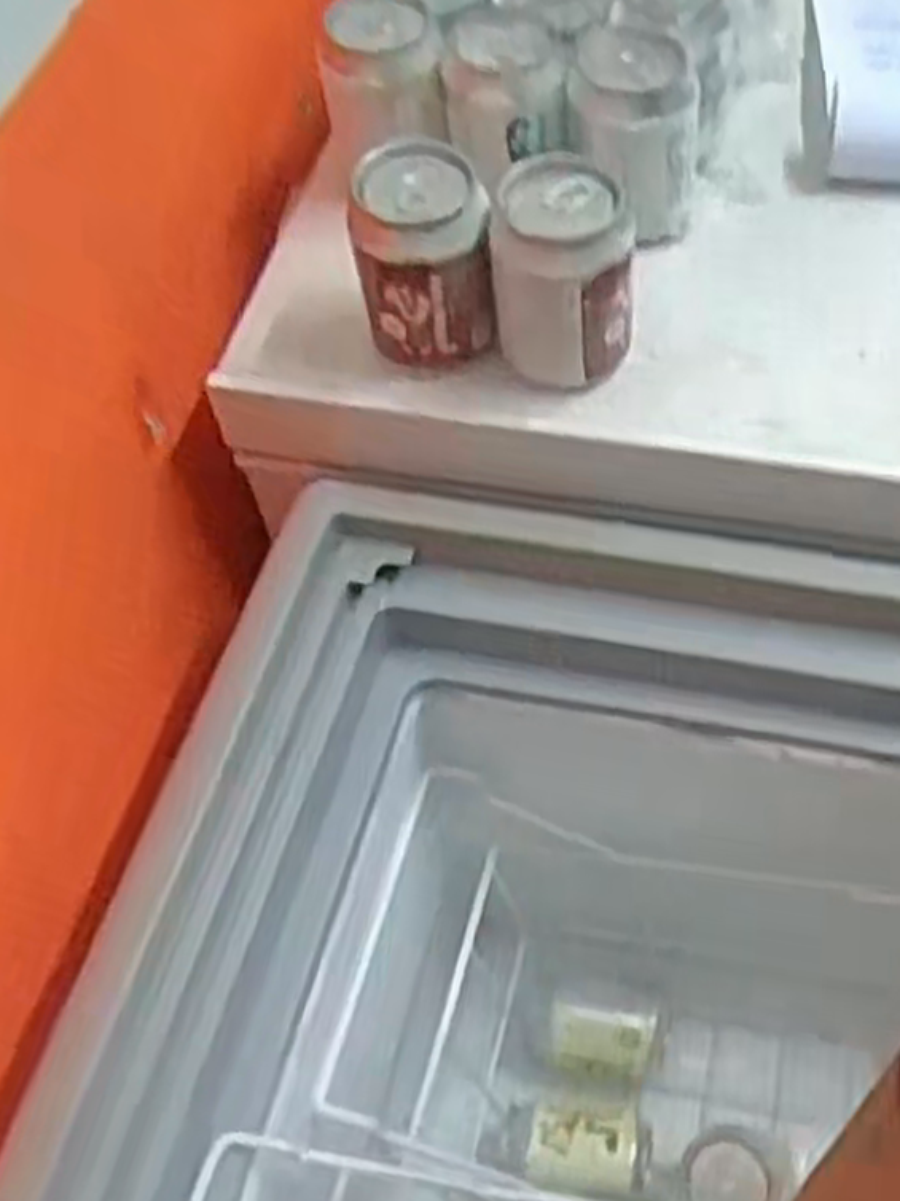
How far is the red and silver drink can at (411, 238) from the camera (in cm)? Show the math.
Endpoints: (414, 137), (426, 367)
Physical size ≈ 10.8 cm
Size in pixels = √((426 − 414)² + (367 − 137)²) = 230 px
Focal length ≈ 1220 px
Distance = focal length × physical size ÷ size in pixels = 1220 × 10.8 ÷ 230 = 57.3 cm
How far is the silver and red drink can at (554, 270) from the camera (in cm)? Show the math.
Endpoints: (562, 150), (562, 389)
Physical size ≈ 11.1 cm
Size in pixels = 389 − 150 = 239 px
Distance = focal length × physical size ÷ size in pixels = 1220 × 11.1 ÷ 239 = 56.7 cm
